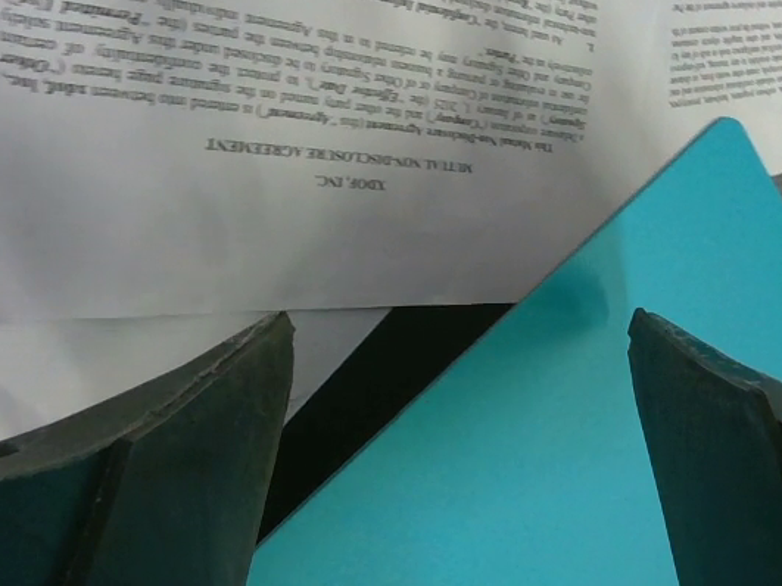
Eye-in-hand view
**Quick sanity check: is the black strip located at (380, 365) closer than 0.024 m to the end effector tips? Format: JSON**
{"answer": false}

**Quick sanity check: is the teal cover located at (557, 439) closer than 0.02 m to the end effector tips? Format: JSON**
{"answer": false}

